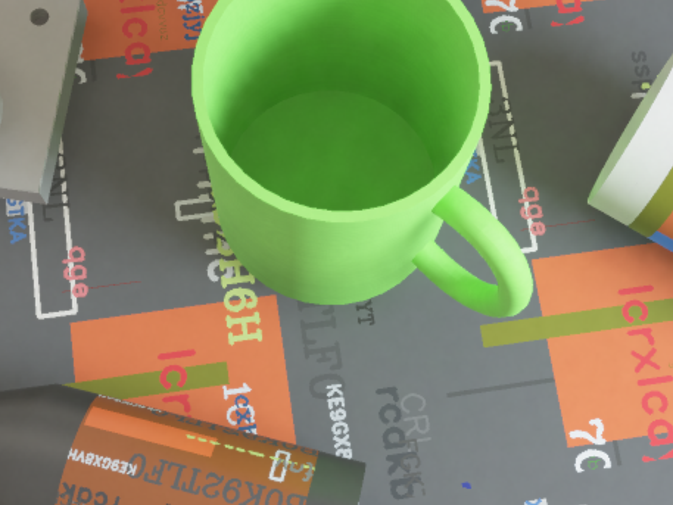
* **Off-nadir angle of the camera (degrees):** 14
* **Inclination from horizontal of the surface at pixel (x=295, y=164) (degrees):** 0
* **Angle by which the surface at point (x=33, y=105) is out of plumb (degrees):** 90
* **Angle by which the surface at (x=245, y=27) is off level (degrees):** 90
